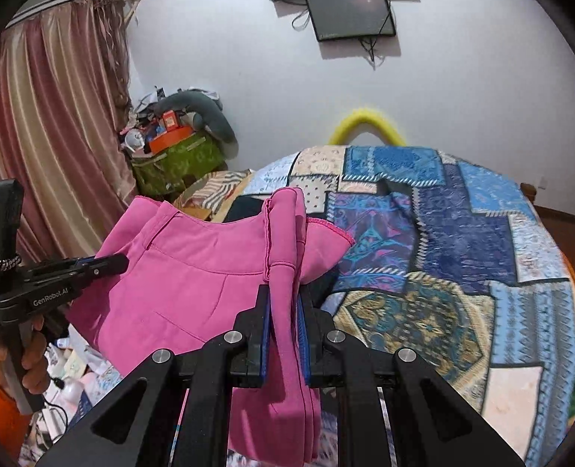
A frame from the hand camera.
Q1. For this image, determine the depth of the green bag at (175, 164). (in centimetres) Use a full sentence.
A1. In camera coordinates, the green bag at (175, 164) has a depth of 122 cm.

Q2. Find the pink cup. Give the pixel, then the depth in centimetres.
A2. I don't see a pink cup.

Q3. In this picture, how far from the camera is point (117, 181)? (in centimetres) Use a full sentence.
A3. The distance between the camera and point (117, 181) comes out to 132 cm.

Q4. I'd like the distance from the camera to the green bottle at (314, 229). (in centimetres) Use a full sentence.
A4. I don't see the green bottle anywhere in the frame.

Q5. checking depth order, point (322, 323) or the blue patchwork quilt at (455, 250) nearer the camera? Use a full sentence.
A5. Measured from the camera, the closer of point (322, 323) and the blue patchwork quilt at (455, 250) is point (322, 323).

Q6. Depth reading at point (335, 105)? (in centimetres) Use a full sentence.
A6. Measured from the camera, point (335, 105) is 109 cm away.

